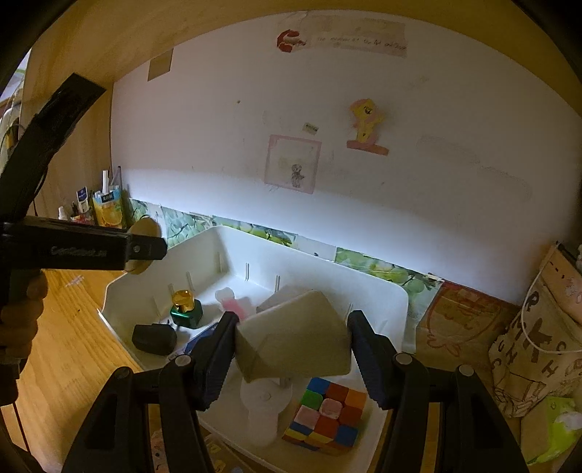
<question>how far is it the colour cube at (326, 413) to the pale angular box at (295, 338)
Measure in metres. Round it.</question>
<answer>approx. 0.10 metres</answer>
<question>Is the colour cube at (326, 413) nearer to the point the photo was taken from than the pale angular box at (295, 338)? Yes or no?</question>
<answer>no</answer>
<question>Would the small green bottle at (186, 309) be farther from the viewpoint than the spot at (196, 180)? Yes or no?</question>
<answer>no</answer>
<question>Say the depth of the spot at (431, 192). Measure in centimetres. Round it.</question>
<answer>approx. 22 centimetres</answer>
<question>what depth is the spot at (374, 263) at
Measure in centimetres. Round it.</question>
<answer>approx. 28 centimetres</answer>
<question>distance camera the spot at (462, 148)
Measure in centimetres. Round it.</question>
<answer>approx. 18 centimetres</answer>
